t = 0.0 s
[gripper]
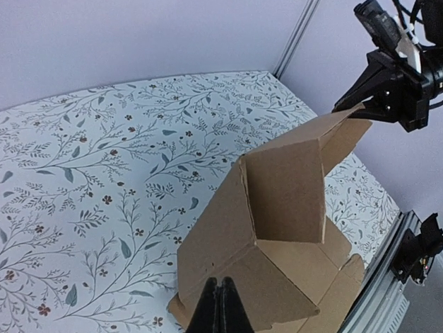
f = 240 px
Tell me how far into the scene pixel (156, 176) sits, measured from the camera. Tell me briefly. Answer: From the lens, pixel (156, 176) is about 17.0 inches away.
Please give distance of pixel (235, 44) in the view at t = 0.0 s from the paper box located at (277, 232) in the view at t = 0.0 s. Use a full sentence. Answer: The vector from pixel (235, 44) in the view at t = 0.0 s to the paper box located at (277, 232) in the view at t = 0.0 s has a length of 27.2 inches.
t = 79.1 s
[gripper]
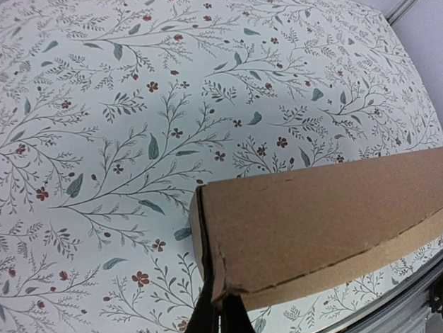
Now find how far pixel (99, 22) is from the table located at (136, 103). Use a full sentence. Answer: Measured in 3D, the distance from the table located at (136, 103) to pixel (99, 22) is 7.5 inches.
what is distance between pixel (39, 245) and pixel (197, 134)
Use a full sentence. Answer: The vector from pixel (39, 245) to pixel (197, 134) has a length of 9.9 inches.
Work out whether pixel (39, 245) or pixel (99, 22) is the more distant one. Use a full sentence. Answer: Between pixel (39, 245) and pixel (99, 22), the more distant from the lens is pixel (99, 22).
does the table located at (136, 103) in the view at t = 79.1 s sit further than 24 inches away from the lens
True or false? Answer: false
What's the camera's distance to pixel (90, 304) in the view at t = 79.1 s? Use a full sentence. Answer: The z-distance from the camera to pixel (90, 304) in the view at t = 79.1 s is 8.9 inches.
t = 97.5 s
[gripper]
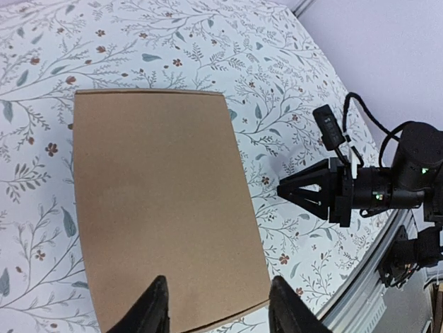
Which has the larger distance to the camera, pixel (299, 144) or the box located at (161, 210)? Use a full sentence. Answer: Of the pair pixel (299, 144) and the box located at (161, 210), the one farther out is pixel (299, 144).
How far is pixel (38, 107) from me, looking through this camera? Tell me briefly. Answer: Pixel (38, 107) has a depth from the camera of 9.6 inches.
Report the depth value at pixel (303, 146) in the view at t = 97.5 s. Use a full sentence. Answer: The range from the camera to pixel (303, 146) in the view at t = 97.5 s is 17.1 inches.
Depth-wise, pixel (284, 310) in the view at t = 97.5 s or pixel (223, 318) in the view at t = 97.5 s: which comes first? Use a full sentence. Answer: In the depth comparison of pixel (284, 310) in the view at t = 97.5 s and pixel (223, 318) in the view at t = 97.5 s, the closer one is pixel (284, 310) in the view at t = 97.5 s.
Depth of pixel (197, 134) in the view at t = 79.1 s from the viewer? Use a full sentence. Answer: The scene depth at pixel (197, 134) in the view at t = 79.1 s is 12.2 inches.
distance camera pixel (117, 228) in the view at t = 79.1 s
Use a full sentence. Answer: Along the camera's viewing axis, pixel (117, 228) in the view at t = 79.1 s is 10.2 inches out.
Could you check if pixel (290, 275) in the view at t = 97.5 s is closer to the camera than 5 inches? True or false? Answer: false
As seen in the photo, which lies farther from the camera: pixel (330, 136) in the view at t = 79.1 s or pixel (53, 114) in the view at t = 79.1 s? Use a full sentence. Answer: Of the two, pixel (330, 136) in the view at t = 79.1 s and pixel (53, 114) in the view at t = 79.1 s, the farther is pixel (330, 136) in the view at t = 79.1 s.
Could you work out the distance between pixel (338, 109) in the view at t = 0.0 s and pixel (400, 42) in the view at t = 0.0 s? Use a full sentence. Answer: The distance of pixel (338, 109) in the view at t = 0.0 s from pixel (400, 42) in the view at t = 0.0 s is about 4.1 inches.
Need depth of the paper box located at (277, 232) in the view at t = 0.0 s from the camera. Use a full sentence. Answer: The paper box located at (277, 232) in the view at t = 0.0 s appears at a camera distance of 6.4 inches.
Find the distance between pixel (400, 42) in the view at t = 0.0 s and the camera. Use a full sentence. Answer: The scene depth at pixel (400, 42) in the view at t = 0.0 s is 6.9 inches.
